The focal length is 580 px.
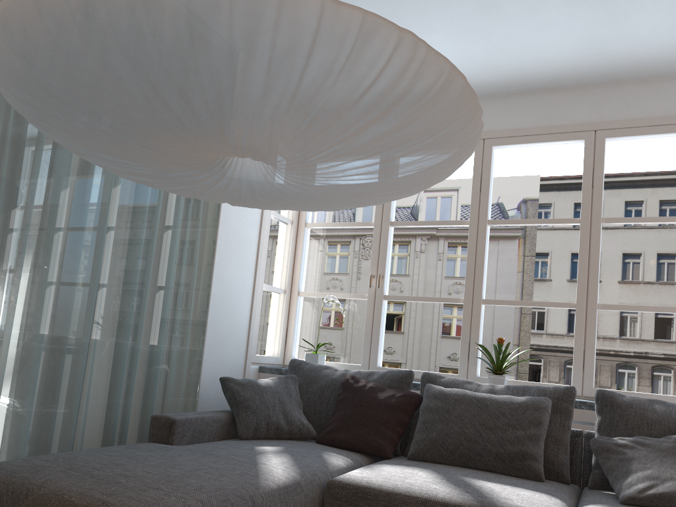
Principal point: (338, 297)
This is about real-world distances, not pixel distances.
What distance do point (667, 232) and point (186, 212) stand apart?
56.7 meters

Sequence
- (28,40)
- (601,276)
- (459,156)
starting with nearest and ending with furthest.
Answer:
(28,40)
(459,156)
(601,276)

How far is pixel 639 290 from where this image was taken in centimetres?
5223

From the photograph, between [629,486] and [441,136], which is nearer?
[441,136]

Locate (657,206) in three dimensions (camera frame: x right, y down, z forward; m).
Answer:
(28.44, -8.10, 51.92)

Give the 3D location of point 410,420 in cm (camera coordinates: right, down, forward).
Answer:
(41, 70, 332)

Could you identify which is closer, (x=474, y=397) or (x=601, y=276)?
(x=474, y=397)

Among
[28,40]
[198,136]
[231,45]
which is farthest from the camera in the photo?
[198,136]

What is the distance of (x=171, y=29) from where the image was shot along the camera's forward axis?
3.93ft

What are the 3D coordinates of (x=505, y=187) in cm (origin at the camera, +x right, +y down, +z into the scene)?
(1688, -1105, 5889)

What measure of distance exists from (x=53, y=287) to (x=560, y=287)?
191ft

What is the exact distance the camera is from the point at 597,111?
3.66 meters

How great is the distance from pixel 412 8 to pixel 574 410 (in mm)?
2333

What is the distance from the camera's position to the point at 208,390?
141 inches

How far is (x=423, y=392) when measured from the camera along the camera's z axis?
327 centimetres

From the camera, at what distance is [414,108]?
4.69 feet

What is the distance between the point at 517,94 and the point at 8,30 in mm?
3297

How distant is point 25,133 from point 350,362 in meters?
63.0

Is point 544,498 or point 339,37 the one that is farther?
point 544,498

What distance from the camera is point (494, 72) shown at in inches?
145

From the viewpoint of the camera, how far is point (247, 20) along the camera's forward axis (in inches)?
46.4

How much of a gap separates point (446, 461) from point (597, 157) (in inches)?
83.6

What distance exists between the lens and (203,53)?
124 centimetres
